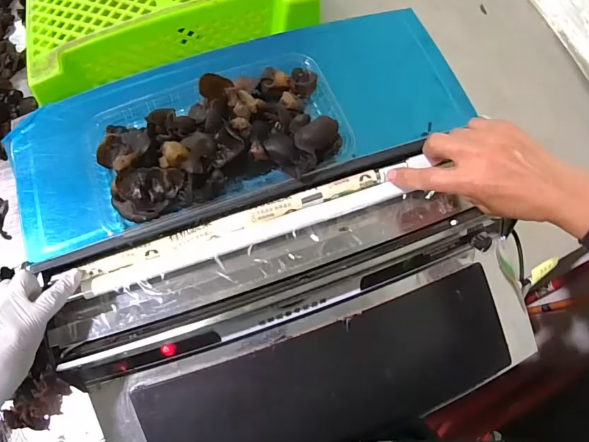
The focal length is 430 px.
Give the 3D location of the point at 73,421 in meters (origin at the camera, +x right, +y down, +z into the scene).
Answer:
(-0.274, 0.251, 0.449)

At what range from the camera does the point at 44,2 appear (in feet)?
1.50

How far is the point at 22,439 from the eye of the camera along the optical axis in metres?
0.42

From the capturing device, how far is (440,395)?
1.400 ft

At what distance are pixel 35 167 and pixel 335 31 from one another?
365 millimetres

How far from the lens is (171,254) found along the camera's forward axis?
0.37 m

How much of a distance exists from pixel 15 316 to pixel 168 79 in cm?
27.6

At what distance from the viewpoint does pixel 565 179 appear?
310mm

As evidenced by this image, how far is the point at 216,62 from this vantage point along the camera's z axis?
0.44 metres

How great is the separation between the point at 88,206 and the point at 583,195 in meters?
0.44

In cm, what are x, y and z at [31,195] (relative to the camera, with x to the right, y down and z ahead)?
(-26.0, -2.6, 37.3)

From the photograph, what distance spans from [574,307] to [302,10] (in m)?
1.00

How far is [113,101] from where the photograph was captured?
1.329 feet

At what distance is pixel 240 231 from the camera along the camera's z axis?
0.38m

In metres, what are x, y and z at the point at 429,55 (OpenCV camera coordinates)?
(0.159, -0.193, 0.463)

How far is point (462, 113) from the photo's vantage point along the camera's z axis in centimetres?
44.0
